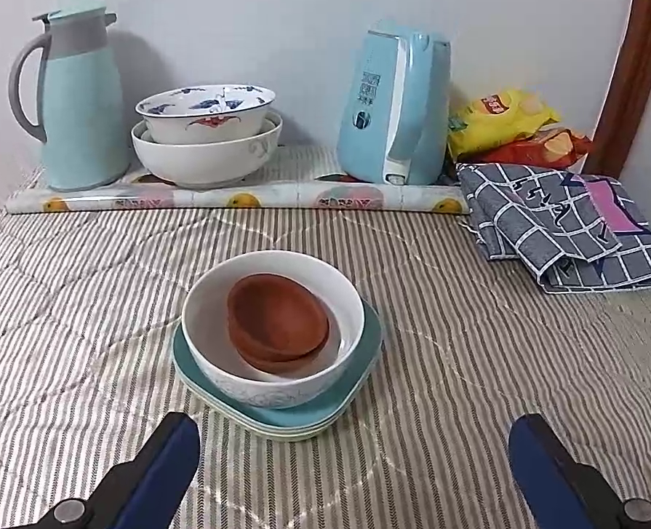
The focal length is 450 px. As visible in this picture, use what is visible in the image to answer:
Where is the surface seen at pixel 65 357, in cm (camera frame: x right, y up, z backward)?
(-22.6, -7.6, -33.5)

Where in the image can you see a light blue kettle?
(398,106)

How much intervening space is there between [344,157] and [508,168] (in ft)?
0.699

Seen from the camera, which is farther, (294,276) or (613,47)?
(613,47)

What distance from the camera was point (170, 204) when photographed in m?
0.500

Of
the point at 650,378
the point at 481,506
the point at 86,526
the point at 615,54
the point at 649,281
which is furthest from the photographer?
the point at 615,54

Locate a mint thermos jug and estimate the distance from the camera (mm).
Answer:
(78, 106), 472 mm

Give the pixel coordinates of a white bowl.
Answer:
(282, 383)

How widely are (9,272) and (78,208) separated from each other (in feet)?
0.402

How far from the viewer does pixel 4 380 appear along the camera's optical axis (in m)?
0.305

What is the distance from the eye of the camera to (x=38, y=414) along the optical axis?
28.7 cm

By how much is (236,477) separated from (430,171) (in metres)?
0.441

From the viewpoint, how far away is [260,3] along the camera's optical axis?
0.545m

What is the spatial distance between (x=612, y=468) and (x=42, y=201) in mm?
673

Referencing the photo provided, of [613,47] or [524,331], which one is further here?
[613,47]

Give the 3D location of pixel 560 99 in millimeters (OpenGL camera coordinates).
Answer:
(401, 296, -664)

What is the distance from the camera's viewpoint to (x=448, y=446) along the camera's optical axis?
0.981 ft

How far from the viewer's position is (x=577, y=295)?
0.450 metres

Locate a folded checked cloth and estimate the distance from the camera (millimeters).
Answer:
(566, 230), 487 millimeters

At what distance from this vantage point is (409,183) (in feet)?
1.827

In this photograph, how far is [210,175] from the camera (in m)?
0.497
